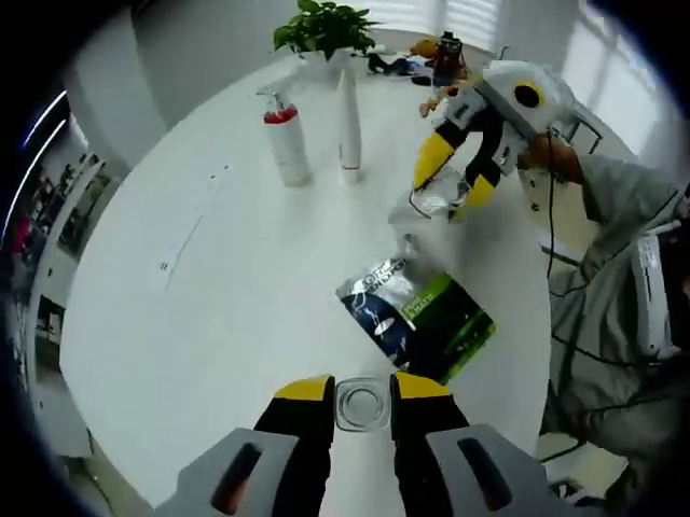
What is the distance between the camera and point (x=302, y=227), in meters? 0.302 m
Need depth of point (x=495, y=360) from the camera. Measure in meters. 0.222 m
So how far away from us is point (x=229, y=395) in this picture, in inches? 8.2 in
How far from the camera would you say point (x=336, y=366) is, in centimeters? 22.6 cm
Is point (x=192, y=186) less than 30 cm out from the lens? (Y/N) N
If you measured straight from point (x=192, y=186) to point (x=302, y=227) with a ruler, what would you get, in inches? 11.7 in
